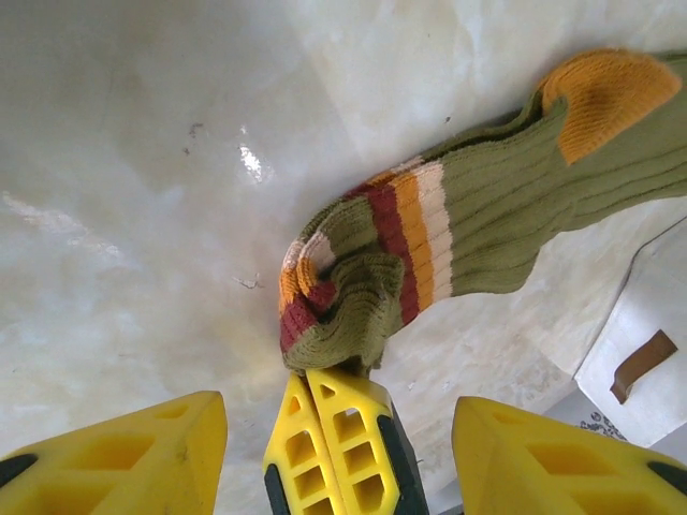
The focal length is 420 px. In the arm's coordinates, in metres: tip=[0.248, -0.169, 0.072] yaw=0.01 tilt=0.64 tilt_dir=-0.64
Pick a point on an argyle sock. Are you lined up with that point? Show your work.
Argyle sock: at (454, 222)
Going straight down, the gripper lands at: (240, 249)
Gap right in the picture ~ 0.079 m
Gap up in the picture ~ -0.015 m, after correcting for the viewing angle (in raw pixels, the point is above the landing spot)
Picture right, in the arm's axes = (cos(yaw), sin(yaw)) = (cos(0.01), sin(0.01)) = (1.000, 0.010)
Picture up, in the arm's axes = (-sin(yaw), cos(yaw)) = (-0.010, 1.000)
Move = gap right * picture right + gap up * picture up = 0.079 * (1.000, 0.010) + (-0.015) * (-0.010, 1.000) = (0.079, -0.014) m
Target = tip + move = (0.248, -0.169) + (0.079, -0.014) = (0.327, -0.183) m
Length of the move = sqrt(0.079**2 + (-0.014)**2) = 0.080 m
Lined up (within 0.02 m)? 0.080 >= 0.02, so no
